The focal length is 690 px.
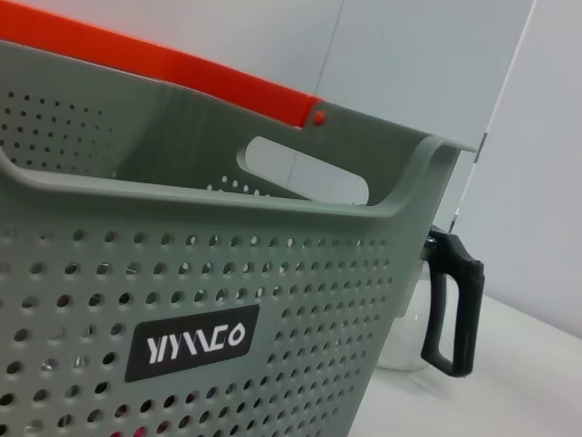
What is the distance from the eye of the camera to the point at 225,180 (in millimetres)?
489

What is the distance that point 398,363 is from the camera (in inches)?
22.76

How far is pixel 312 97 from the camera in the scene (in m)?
0.452

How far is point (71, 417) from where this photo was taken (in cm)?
21.9

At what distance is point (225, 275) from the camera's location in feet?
0.805

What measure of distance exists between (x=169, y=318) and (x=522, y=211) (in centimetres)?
77.8

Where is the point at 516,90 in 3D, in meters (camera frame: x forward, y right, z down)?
(0.926, 0.298, -0.169)

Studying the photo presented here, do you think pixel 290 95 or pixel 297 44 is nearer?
pixel 290 95

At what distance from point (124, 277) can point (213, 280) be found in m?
0.037

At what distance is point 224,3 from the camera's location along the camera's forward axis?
529 mm

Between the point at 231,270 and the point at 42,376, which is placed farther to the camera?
the point at 231,270

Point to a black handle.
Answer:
(452,303)

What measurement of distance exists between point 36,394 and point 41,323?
0.023m

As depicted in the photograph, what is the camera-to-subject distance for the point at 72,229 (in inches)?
7.62

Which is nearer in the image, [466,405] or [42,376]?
[42,376]

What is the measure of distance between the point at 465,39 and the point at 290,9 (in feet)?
1.008

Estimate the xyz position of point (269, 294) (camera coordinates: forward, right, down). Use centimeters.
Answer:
(26.8, -0.8, 2.9)

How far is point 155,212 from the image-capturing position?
0.211 metres
